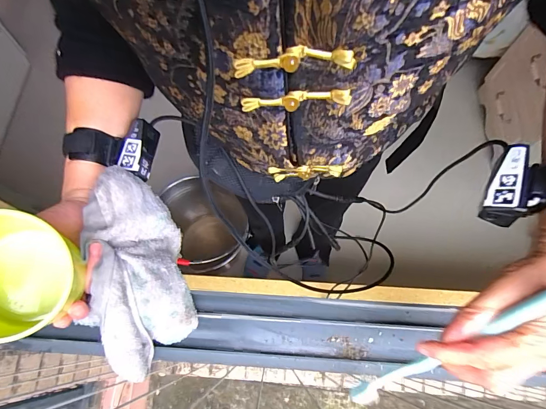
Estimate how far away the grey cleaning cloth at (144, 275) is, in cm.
34.9
